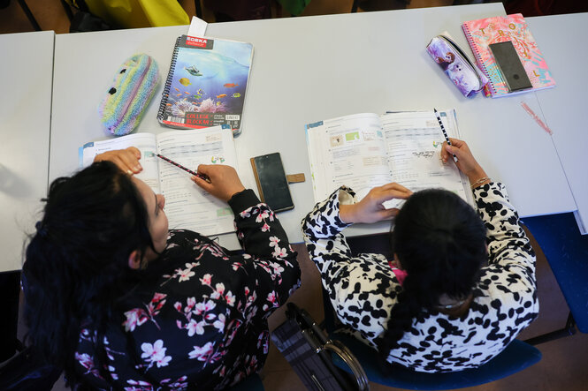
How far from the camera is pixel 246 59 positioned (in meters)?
1.22

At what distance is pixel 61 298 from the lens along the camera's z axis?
66cm

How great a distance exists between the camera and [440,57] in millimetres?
1205

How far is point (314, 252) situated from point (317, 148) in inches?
12.3

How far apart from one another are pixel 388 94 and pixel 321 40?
0.29 meters

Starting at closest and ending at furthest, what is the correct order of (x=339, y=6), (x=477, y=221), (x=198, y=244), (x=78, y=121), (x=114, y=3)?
1. (x=477, y=221)
2. (x=198, y=244)
3. (x=78, y=121)
4. (x=114, y=3)
5. (x=339, y=6)

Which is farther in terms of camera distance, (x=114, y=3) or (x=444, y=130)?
(x=114, y=3)

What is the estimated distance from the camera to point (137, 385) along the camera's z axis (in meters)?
0.79

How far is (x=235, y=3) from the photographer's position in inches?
69.4

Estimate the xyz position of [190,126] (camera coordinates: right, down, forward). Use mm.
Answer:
(-308, -205, 1140)

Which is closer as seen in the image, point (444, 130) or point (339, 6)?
point (444, 130)

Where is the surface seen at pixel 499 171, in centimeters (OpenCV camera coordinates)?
(60, -7, 112)

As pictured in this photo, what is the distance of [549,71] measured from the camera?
1.24 metres

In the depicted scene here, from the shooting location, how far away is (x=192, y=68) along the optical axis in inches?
47.1

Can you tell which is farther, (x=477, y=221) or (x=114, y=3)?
(x=114, y=3)

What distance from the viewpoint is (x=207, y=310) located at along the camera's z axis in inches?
30.2

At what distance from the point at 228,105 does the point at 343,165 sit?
39 centimetres

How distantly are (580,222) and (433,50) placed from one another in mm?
670

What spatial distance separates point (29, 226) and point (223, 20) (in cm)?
145

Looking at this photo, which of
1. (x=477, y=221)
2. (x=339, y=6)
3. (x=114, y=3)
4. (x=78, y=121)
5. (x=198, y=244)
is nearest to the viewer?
(x=477, y=221)

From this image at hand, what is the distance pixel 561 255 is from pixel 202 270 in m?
1.16

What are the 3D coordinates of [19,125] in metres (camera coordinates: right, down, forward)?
(-0.80, -0.20, 1.12)

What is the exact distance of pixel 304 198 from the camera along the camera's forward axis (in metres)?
1.09
